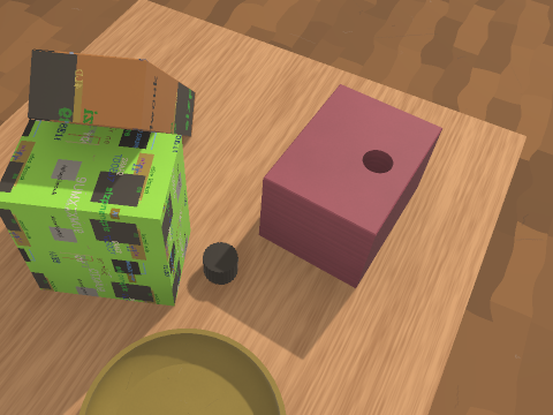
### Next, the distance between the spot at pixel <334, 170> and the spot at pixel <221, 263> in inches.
approximately 2.7 inches

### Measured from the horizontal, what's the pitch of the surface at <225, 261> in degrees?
approximately 0°

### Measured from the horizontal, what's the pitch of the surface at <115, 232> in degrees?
approximately 90°

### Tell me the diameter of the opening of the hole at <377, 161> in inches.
approximately 0.6 inches

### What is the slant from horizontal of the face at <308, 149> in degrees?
approximately 0°

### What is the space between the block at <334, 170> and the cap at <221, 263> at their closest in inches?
approximately 0.8 inches

